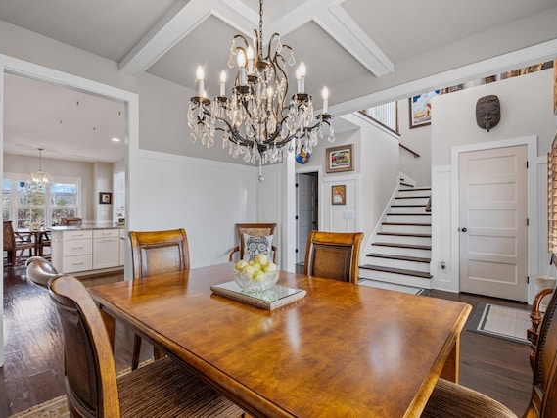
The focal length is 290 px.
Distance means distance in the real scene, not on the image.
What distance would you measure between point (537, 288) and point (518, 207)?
3.61 feet

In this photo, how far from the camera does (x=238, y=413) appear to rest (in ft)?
3.40

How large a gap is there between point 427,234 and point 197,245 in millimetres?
3629

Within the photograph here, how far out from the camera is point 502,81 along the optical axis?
3.61 metres

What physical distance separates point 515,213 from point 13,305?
6.31 m

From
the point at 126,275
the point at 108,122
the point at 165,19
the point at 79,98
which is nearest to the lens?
the point at 165,19

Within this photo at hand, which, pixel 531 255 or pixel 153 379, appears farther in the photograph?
pixel 531 255

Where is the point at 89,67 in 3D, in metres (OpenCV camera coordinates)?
(-1.72, -1.30, 2.69)

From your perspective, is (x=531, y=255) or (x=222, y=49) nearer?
(x=222, y=49)

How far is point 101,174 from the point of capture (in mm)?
8759

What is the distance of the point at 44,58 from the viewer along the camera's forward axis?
8.01 ft

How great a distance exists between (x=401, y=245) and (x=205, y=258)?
10.3ft

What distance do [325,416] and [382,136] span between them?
547 centimetres

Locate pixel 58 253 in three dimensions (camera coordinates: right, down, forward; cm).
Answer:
(-379, 76, 509)

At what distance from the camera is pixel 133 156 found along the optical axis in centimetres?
304

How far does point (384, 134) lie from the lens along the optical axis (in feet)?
18.0

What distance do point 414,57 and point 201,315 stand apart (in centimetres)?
280

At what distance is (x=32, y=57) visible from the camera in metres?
2.38

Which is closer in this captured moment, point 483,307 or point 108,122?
point 483,307

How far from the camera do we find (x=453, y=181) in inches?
155

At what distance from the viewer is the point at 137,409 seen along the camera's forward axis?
3.30 feet

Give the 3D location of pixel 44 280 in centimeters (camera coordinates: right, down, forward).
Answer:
(-70, 21, 89)

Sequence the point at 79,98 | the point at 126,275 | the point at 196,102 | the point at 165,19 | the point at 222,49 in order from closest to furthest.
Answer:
the point at 196,102
the point at 165,19
the point at 222,49
the point at 126,275
the point at 79,98
